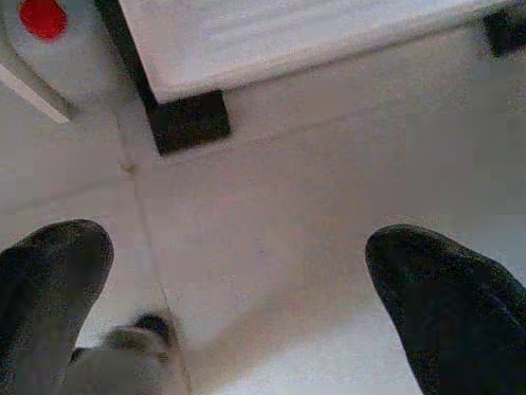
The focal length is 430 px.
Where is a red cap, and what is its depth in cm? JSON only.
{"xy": [43, 17], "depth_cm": 42.2}
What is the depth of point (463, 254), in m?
0.077
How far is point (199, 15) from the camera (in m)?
0.560
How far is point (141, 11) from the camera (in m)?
0.406
